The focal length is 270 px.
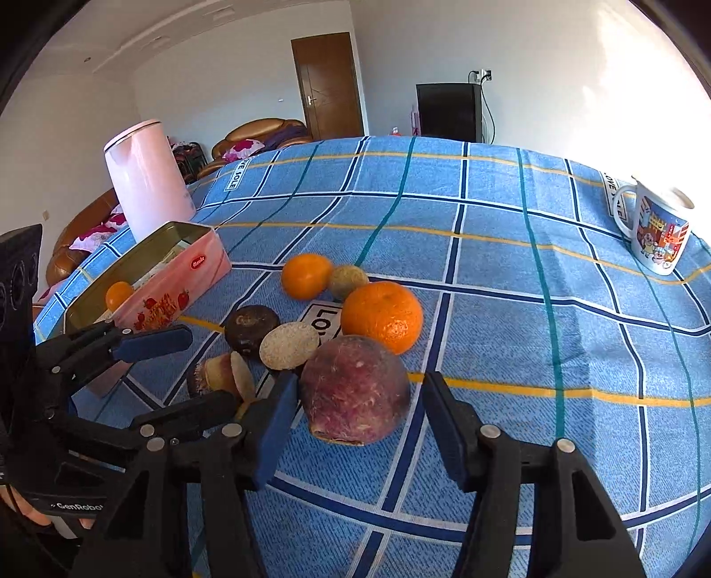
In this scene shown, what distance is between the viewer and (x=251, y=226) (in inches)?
12.54

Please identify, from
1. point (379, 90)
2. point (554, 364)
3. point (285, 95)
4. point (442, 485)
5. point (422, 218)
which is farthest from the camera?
point (285, 95)

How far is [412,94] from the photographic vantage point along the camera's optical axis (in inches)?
78.75

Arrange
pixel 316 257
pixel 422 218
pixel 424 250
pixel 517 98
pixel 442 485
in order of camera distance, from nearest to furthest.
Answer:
1. pixel 442 485
2. pixel 316 257
3. pixel 424 250
4. pixel 422 218
5. pixel 517 98

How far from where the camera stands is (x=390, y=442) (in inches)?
4.80

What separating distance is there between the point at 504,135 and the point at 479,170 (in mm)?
1324

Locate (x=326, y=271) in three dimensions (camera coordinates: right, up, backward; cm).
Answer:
(-2.4, 2.5, -19.6)

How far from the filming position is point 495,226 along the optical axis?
9.80 inches

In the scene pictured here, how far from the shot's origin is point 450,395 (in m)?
0.094

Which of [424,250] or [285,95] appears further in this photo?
[285,95]

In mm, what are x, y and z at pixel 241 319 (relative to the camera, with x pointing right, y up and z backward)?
(-76, -8, -167)

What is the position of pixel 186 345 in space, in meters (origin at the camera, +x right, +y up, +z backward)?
(-0.115, -0.026, -0.156)

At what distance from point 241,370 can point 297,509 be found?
7.9 centimetres

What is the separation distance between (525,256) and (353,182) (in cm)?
24.0

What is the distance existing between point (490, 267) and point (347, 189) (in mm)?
221

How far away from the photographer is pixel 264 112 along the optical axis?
3115 mm

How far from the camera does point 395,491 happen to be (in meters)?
0.103

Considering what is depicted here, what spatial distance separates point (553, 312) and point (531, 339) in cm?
3.5

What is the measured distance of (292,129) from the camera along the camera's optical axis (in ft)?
9.626

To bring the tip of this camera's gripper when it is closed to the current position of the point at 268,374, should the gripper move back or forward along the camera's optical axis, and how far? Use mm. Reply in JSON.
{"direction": "forward", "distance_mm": 32}

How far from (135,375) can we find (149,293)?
0.072 meters

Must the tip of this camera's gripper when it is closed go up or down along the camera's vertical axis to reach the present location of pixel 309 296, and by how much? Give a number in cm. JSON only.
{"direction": "up", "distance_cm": 4.3}

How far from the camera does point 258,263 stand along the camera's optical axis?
0.253 m

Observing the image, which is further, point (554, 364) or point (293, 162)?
point (293, 162)

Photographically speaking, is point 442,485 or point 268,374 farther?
point 268,374

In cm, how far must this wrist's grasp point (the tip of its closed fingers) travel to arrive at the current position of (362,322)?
3.2

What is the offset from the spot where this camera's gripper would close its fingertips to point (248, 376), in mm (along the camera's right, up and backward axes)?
(-62, -2, -10)
